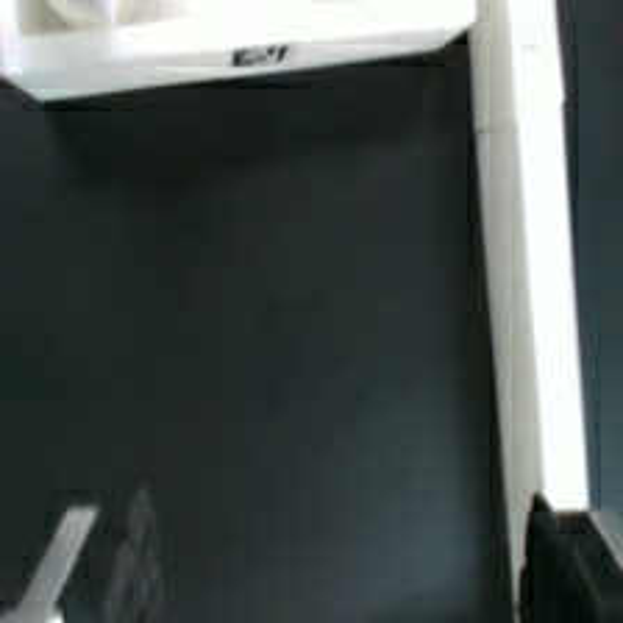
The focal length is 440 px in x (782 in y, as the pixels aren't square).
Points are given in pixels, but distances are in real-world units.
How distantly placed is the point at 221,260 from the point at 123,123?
0.046m

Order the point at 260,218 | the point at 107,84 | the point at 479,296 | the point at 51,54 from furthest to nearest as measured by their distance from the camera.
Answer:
the point at 479,296
the point at 260,218
the point at 107,84
the point at 51,54

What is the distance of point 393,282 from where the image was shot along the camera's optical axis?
7.69 inches

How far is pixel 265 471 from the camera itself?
7.42 inches

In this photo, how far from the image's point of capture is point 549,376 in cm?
18.8

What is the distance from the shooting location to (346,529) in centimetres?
19.8

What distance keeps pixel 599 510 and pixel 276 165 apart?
0.623 ft

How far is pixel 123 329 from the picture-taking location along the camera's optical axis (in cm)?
17.3

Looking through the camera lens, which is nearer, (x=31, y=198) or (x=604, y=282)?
(x=31, y=198)

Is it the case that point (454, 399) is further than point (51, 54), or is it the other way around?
point (454, 399)

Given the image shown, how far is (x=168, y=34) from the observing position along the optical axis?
145mm

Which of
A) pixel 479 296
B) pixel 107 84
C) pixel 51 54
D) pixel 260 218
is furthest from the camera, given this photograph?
pixel 479 296

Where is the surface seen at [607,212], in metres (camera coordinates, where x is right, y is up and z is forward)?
(0.142, 0.026, 0.215)

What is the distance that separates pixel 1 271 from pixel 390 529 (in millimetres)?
169

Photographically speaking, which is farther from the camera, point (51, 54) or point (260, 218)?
point (260, 218)

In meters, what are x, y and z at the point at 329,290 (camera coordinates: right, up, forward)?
(0.006, 0.004, 0.189)

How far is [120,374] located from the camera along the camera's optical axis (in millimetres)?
174

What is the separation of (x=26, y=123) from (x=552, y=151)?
0.204 meters

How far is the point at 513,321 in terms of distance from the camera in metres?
0.196

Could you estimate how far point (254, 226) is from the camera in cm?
18.1

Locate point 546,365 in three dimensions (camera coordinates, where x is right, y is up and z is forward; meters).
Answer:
(0.098, -0.014, 0.188)

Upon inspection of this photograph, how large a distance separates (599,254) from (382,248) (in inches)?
4.38

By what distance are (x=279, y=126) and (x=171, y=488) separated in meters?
0.095
